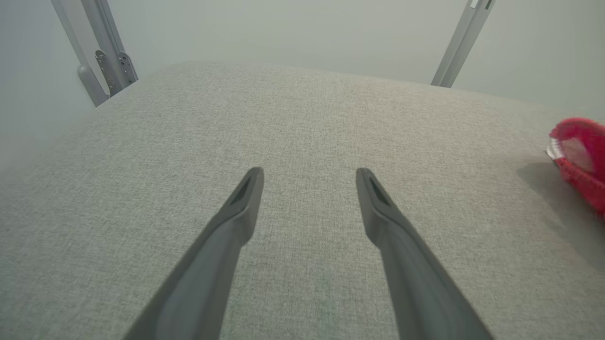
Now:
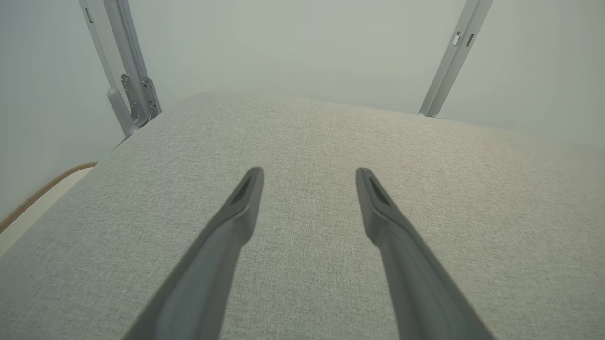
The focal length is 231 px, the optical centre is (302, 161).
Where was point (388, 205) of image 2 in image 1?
on the gripper
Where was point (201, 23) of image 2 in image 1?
out of view
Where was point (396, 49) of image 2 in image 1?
out of view
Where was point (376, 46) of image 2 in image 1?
out of view
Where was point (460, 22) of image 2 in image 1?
out of view
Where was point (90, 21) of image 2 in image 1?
out of view
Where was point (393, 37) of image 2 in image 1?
out of view
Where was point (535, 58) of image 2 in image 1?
out of view
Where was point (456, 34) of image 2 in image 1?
out of view
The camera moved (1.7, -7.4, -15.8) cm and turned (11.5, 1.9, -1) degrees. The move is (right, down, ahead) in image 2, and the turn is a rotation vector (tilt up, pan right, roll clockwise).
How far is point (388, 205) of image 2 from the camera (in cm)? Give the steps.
Same point in image 1: it moves with the camera, so can't triangulate
Estimated depth ≈ 8.4 cm
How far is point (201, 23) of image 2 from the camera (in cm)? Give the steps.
Same point in image 1: out of view, so can't triangulate
Estimated depth ≈ 63.6 cm
